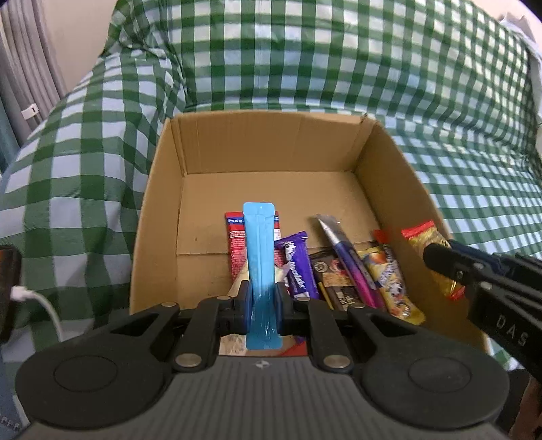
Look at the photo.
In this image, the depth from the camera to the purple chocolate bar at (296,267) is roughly 25.9 cm.
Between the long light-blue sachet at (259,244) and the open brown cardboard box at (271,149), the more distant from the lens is the open brown cardboard box.
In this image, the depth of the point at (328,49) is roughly 42.0 cm.
